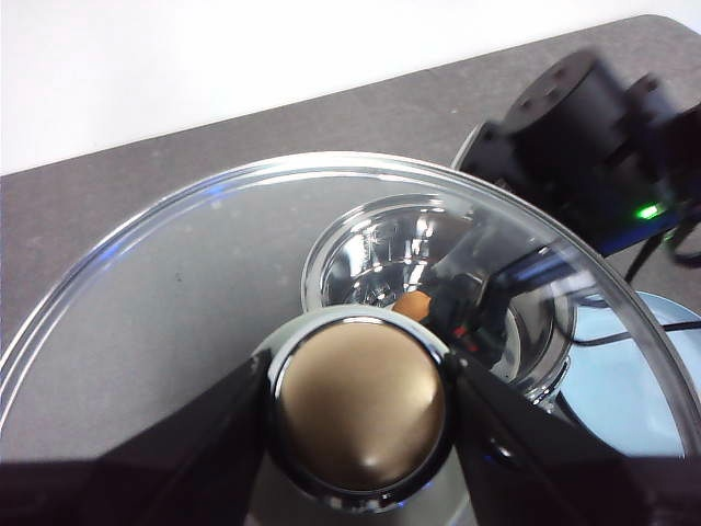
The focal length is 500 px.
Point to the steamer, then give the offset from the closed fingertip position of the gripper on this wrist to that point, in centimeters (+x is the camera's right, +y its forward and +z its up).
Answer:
(438, 296), offset (3.6, 9.1, 1.2)

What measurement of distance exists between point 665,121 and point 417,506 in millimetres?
235

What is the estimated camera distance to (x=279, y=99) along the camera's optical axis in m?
0.848

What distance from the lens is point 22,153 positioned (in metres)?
0.723

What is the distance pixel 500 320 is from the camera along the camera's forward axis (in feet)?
0.731

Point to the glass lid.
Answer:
(186, 296)

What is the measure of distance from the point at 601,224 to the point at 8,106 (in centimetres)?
74.3

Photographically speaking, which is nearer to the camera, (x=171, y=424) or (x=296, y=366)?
(x=171, y=424)

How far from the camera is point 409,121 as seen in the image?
0.828m

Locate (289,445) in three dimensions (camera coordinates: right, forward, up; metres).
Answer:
(-0.015, 0.107, -0.039)

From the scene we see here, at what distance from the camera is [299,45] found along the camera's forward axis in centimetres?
78.8

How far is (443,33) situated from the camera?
35.06 inches

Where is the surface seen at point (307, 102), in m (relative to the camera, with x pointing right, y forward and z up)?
(-0.089, 0.866, 0.280)

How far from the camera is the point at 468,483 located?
11.5 cm

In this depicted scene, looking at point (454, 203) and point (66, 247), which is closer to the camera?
point (454, 203)

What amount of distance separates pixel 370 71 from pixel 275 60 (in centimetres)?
18.1

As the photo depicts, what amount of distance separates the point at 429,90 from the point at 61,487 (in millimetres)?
910

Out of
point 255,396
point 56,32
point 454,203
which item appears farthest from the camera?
point 56,32

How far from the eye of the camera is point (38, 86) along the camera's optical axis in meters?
0.666
